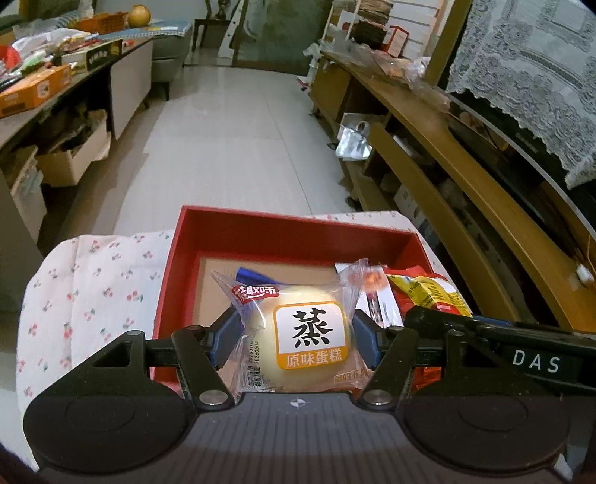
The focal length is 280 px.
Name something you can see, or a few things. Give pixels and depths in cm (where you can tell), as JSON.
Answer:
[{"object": "red box", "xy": [291, 233], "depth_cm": 31.7}, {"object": "blue packet", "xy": [248, 274], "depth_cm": 30.9}, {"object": "cherry-print cloth", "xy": [93, 283], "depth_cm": 25.2}, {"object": "long wooden bench", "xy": [466, 179], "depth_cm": 41.7}, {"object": "clear-wrapped steamed cake", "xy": [298, 335]}]

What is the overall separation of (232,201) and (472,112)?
76.7 cm

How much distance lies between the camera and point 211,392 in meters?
0.061

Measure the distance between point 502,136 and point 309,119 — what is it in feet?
3.582

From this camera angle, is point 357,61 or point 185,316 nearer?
point 185,316

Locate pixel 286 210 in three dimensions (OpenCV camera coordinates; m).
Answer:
(-0.035, -0.128, 0.859)

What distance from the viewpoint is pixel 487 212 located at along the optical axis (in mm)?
372

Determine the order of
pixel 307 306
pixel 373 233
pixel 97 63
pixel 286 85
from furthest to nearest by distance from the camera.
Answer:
pixel 286 85 > pixel 97 63 > pixel 373 233 > pixel 307 306

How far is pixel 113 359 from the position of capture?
0.071 meters

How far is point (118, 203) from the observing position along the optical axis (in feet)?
2.335

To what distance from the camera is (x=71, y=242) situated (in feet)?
0.850

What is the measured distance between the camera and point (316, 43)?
56.63 inches

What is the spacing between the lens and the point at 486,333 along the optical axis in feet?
0.290

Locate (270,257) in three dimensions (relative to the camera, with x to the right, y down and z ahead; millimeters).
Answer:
(-33, 7, 342)

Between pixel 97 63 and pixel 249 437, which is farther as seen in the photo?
pixel 97 63

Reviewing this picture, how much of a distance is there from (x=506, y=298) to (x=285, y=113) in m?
1.408

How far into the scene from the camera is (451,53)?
60.0 centimetres

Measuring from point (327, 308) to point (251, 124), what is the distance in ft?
4.211
